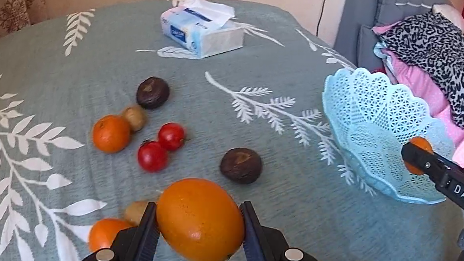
Judging by true size rather than image size, which is smaller: the tissue pack or the dark brown fruit @ <240, 165>?

dark brown fruit

Which way, up or down in the image, would the dark brown fruit @ <240, 165> have to slide to end up at the tissue pack?

up

If the robot picked up the orange @ <200, 221> and carried it over to the tissue pack, would it move up or down in the image?

up

Does the orange @ <200, 221> measure less than 2.7 centimeters in width?

no

